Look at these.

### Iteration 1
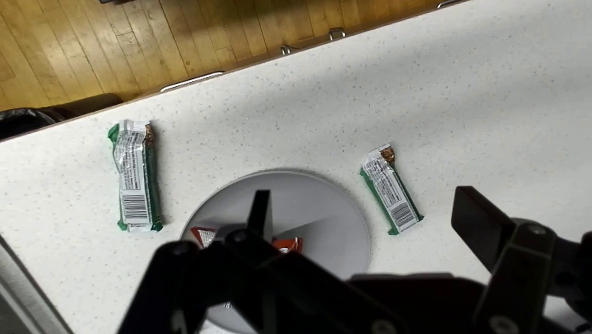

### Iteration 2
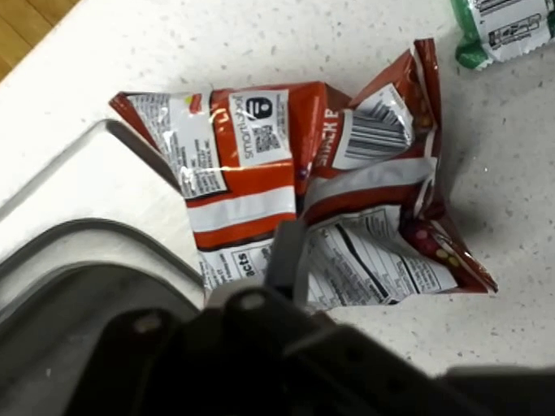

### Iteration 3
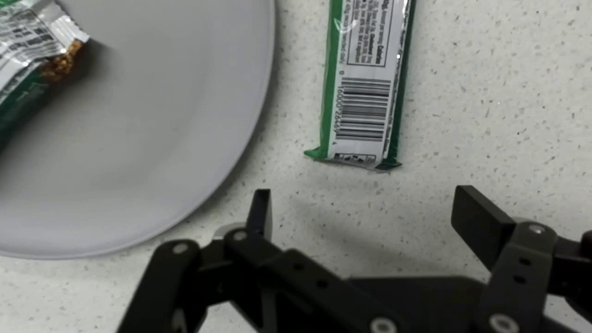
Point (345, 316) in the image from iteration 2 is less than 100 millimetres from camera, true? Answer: No.
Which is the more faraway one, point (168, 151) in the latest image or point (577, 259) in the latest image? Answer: Point (168, 151) in the latest image.
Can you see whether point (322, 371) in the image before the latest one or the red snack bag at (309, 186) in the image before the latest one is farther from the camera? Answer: The red snack bag at (309, 186) in the image before the latest one.
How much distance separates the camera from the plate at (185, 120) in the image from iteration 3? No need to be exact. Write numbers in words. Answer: One hundred ninety-two millimetres.
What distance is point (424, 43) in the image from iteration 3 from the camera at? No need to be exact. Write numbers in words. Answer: One hundred eighty-five millimetres.
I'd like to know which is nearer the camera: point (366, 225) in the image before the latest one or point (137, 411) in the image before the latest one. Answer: Point (137, 411) in the image before the latest one.
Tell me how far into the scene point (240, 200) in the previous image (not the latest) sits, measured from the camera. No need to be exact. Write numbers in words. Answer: Two hundred thirty-eight millimetres.
